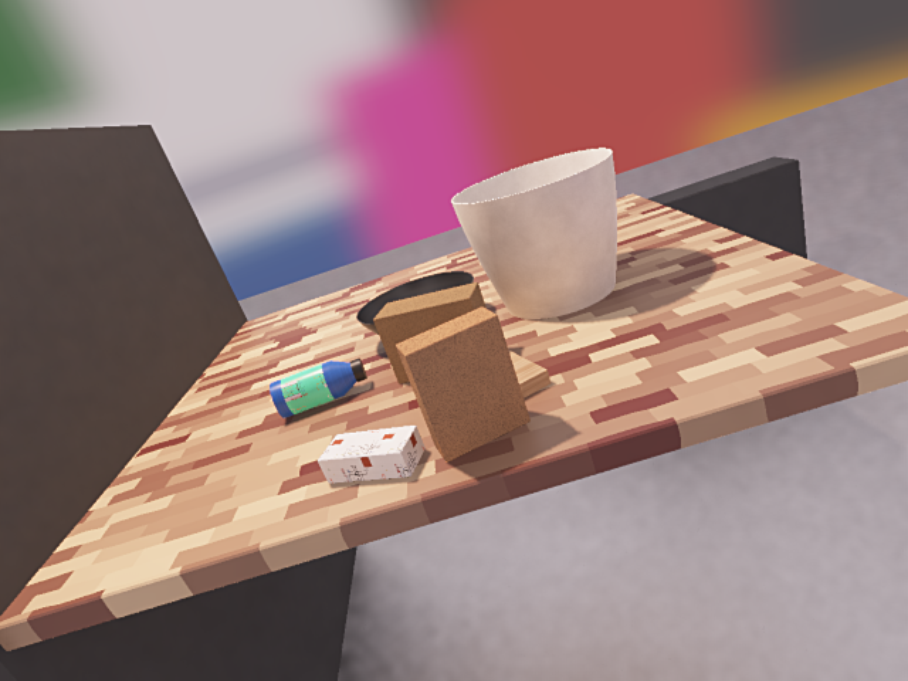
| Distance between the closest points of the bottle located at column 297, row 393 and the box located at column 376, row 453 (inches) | 5.5 |
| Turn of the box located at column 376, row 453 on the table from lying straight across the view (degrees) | 17 |
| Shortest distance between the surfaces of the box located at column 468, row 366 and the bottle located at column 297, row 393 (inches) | 8.1 |
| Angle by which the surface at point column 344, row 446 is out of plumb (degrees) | 90 |
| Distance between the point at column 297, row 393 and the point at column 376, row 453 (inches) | 9.1 |
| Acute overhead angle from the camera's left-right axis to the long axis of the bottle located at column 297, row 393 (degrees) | 11 |
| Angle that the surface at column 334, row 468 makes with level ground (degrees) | 90 |
